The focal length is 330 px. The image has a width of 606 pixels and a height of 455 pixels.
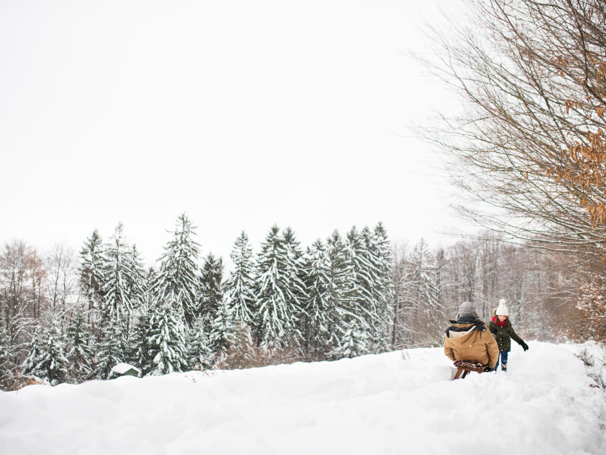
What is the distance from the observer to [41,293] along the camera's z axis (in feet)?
86.1

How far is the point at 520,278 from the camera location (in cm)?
3320

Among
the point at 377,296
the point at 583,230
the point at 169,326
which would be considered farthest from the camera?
the point at 377,296

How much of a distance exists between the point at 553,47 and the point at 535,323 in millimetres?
39437

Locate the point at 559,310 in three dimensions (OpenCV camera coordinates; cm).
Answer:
(1609, 522, 2107)

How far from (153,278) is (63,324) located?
23.1 ft

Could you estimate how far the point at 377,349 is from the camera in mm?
28508

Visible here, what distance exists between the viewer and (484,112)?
5.67 meters

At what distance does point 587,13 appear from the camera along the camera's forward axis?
3.96 m

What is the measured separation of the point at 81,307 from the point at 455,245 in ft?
120

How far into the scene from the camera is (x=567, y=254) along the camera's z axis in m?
8.17

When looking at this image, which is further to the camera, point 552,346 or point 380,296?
point 380,296

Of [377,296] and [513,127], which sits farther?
[377,296]

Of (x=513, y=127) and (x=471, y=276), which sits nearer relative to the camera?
(x=513, y=127)

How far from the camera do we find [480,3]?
14.9ft

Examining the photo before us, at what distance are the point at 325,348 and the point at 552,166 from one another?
2550 centimetres

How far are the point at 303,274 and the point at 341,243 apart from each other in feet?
15.6

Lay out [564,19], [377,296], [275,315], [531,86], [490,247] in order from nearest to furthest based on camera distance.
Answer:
1. [564,19]
2. [531,86]
3. [490,247]
4. [275,315]
5. [377,296]

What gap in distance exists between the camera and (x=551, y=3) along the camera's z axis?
419 cm

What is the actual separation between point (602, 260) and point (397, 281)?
1196 inches

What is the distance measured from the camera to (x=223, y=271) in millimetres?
31581

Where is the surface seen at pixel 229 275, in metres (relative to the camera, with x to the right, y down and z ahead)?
(-6.66, 4.35, 29.77)

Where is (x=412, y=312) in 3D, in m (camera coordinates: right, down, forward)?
(10.87, 8.47, 33.04)
